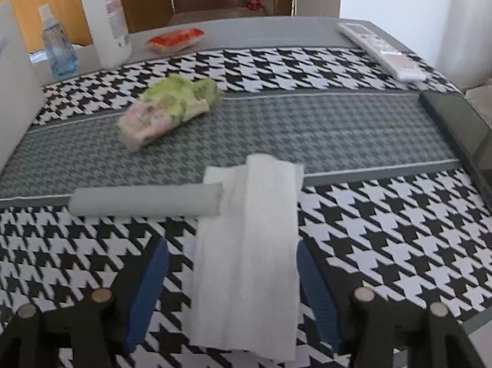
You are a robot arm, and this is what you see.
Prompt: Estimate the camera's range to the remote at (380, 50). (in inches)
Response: 11 in

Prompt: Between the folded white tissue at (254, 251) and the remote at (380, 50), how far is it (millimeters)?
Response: 305 mm

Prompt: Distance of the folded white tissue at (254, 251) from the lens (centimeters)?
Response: 14 cm

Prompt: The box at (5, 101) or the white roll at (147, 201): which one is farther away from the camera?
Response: the box

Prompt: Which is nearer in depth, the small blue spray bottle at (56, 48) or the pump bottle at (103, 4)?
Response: the pump bottle

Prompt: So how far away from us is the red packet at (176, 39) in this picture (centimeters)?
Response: 33 cm

